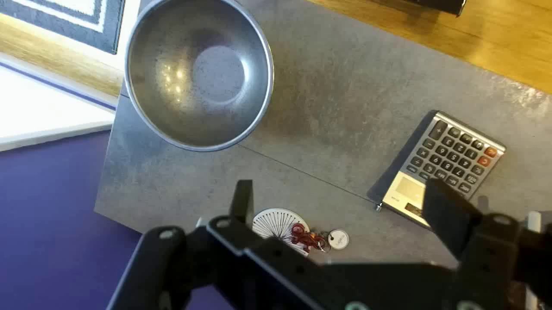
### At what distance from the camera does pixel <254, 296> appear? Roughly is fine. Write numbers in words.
Ten centimetres.

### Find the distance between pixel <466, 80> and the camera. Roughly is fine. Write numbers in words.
Forty-one centimetres.

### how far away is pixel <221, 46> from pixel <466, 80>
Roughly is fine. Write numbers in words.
Thirty-three centimetres.

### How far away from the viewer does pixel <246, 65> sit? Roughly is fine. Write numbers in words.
Forty-five centimetres.

